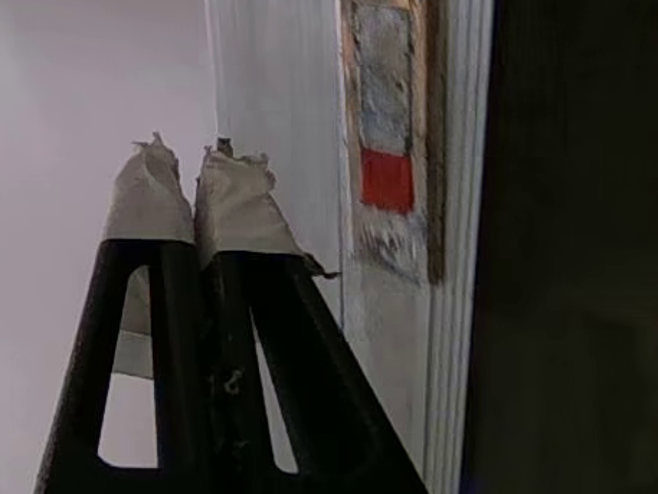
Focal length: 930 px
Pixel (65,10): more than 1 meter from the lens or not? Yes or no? no
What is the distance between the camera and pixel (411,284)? 0.257 meters
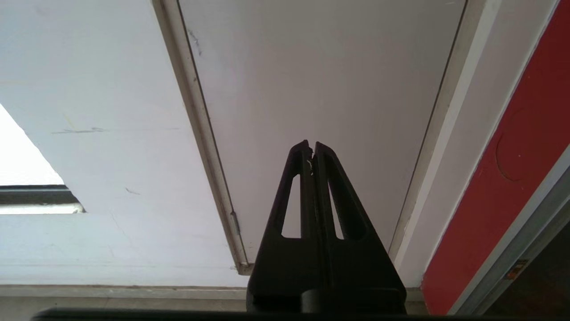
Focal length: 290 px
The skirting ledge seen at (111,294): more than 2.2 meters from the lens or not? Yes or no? no
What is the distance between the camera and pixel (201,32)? 0.538 meters
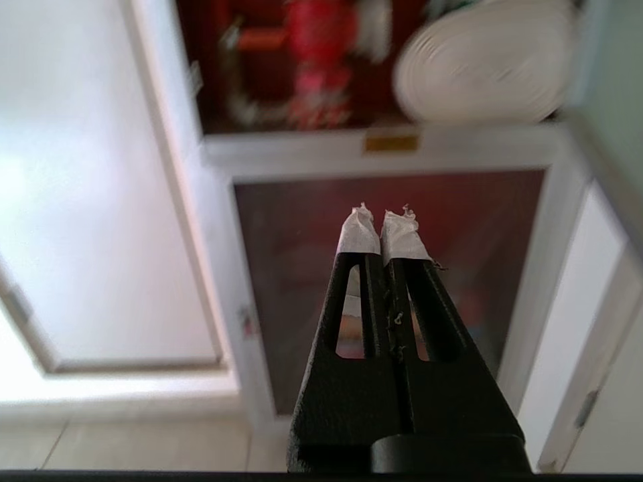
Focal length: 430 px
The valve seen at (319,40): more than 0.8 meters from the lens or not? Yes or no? no
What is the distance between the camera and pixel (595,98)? 0.594 meters
